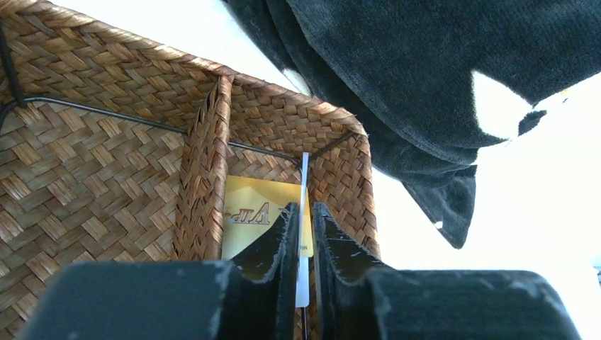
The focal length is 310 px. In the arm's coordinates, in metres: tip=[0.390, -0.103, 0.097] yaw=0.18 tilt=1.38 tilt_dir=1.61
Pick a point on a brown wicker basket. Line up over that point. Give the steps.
Brown wicker basket: pixel (113, 180)
Going straight down, the gripper lands at: (238, 239)
Offset right in the image ≈ -0.079 m
Offset up in the image ≈ 0.022 m
Image right, in the arm's axes = (cos(yaw), sin(yaw)) = (cos(0.18), sin(0.18)) = (0.984, 0.179)
Image up, in the arm's axes = (-sin(yaw), cos(yaw)) = (-0.179, 0.984)
Move = offset right × image right + offset up × image up = -0.079 × (0.984, 0.179) + 0.022 × (-0.179, 0.984) = (-0.082, 0.008) m
New position = tip + move = (0.390, -0.103) + (-0.082, 0.008) = (0.308, -0.095) m
Length of the move = √((-0.082)² + 0.008²) = 0.082 m
Lined up to begin with (within 0.02 m)? 0.082 ≥ 0.02, so no
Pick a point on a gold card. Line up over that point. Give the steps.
Gold card: pixel (257, 197)
Going straight down, the gripper lands at: (238, 239)
Offset right in the image ≈ 0.004 m
Offset up in the image ≈ 0.026 m
Image right, in the arm's axes = (cos(yaw), sin(yaw)) = (cos(0.18), sin(0.18)) = (0.984, 0.179)
Image up, in the arm's axes = (-sin(yaw), cos(yaw)) = (-0.179, 0.984)
Move = offset right × image right + offset up × image up = 0.004 × (0.984, 0.179) + 0.026 × (-0.179, 0.984) = (-0.001, 0.026) m
New position = tip + move = (0.390, -0.103) + (-0.001, 0.026) = (0.389, -0.077) m
Length of the move = √((-0.001)² + 0.026²) = 0.026 m
Lined up to begin with (within 0.02 m)? 0.026 ≥ 0.02, so no
